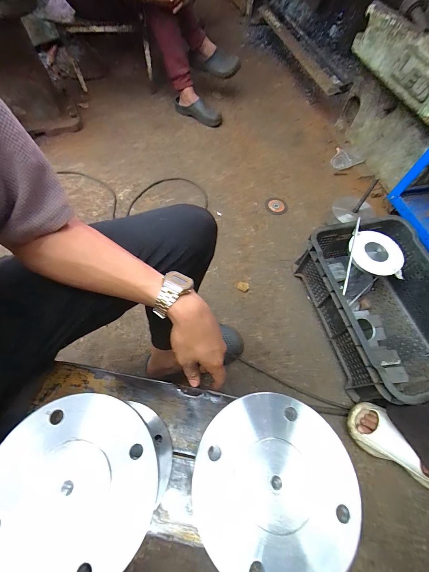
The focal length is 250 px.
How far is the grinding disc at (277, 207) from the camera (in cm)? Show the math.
Opposite edges: (265, 206), (287, 206)
Physical span ≈ 9.5 cm
Apparent span = 287 − 265 = 22 px
Depth = focal length × physical span / apparent span = 250 × 9.5 / 22 = 108.0 cm
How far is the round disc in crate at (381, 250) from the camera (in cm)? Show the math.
Opposite edges: (352, 253), (403, 253)
Physical span ≈ 15.8 cm
Apparent span = 403 − 352 = 51 px
Depth = focal length × physical span / apparent span = 250 × 15.8 / 51 = 77.5 cm
